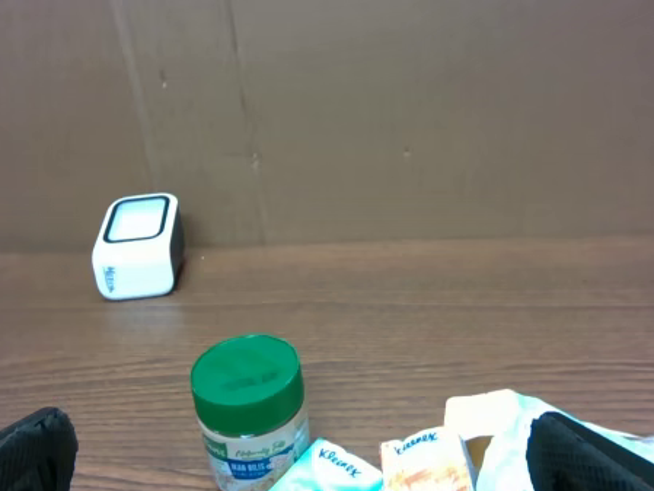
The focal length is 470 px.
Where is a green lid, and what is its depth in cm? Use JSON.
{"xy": [245, 376], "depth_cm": 26.9}
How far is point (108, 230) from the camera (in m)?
0.558
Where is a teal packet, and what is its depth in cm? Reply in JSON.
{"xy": [329, 487], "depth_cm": 26.2}
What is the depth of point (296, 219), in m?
0.631
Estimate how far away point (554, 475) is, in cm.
8.5
